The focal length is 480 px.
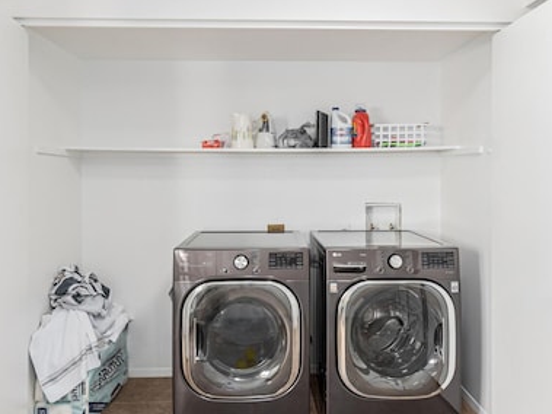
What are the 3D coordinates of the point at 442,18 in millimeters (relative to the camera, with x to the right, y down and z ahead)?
(798, -908, 2239)

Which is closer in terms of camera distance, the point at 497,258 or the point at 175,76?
the point at 497,258

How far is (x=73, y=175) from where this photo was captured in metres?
2.99

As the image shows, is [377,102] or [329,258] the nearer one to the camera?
[329,258]

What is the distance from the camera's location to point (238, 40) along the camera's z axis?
2514 millimetres

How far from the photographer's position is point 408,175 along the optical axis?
319 centimetres

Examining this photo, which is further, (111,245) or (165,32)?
(111,245)

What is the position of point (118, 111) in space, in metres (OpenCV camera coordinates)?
(-1.03, -0.63, 3.10)

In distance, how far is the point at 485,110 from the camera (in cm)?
250

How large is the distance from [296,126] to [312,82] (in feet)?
1.01

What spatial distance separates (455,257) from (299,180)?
1.15 m

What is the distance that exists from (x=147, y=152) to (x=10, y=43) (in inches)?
42.8

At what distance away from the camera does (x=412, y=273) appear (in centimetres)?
242

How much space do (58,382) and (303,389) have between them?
4.04ft

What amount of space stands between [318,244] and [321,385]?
31.2 inches

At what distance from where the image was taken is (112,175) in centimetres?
313

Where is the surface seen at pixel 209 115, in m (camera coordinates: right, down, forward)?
(-0.44, -0.61, 3.12)

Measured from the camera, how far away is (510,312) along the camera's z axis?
7.05 ft

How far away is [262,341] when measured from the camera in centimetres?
248

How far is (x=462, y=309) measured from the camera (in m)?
2.84

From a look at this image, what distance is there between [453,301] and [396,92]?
1426 millimetres
